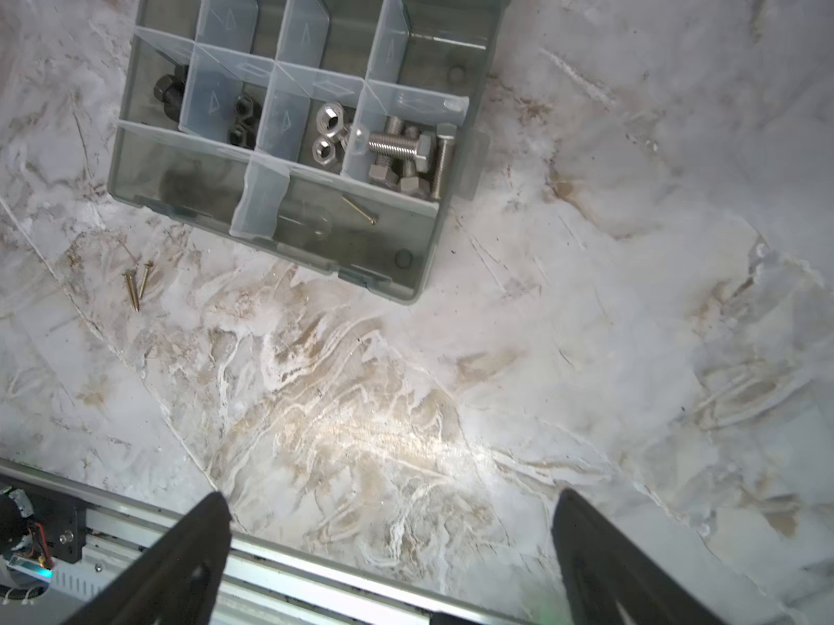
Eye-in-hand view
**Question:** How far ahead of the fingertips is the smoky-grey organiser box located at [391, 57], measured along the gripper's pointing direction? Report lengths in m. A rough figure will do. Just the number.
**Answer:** 0.25

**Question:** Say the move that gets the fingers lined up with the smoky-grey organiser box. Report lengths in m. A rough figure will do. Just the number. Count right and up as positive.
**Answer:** 0.00, 0.13

